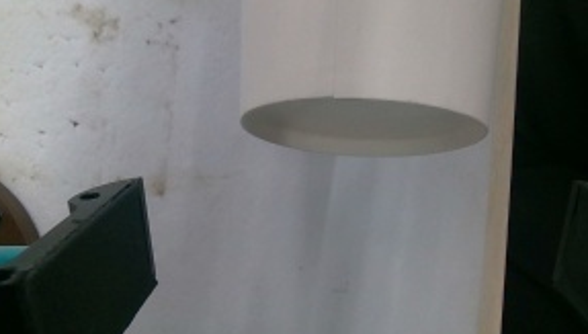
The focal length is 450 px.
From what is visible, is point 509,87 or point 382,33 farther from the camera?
point 509,87

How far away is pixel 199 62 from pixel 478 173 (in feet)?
0.43

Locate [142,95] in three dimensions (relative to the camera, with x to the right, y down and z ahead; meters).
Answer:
(-0.064, -0.030, 0.193)

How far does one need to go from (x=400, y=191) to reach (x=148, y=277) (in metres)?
0.12

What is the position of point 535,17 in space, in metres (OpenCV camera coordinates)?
(0.180, -0.111, 0.327)

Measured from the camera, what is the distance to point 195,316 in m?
0.18

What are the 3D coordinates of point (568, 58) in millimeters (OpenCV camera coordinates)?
(206, -81, 327)

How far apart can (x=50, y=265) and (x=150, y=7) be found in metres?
0.16

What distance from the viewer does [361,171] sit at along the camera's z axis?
0.19 meters

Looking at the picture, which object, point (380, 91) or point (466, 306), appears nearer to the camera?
point (380, 91)

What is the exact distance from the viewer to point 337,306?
0.18 meters

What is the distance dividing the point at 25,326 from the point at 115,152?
135 millimetres

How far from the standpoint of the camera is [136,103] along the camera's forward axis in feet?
0.63

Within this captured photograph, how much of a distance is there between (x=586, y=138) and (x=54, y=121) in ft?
1.18

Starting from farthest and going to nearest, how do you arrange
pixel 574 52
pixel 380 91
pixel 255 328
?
pixel 574 52 > pixel 255 328 > pixel 380 91

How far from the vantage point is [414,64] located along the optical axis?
0.305 ft

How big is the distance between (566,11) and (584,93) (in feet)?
0.20

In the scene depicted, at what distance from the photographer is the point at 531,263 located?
11.82 inches

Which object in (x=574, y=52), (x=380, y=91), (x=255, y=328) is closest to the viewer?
(x=380, y=91)

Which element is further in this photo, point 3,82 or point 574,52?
point 574,52

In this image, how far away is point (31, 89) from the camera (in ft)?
0.63

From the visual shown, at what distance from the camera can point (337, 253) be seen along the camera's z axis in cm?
18.7

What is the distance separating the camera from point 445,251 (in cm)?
18.8
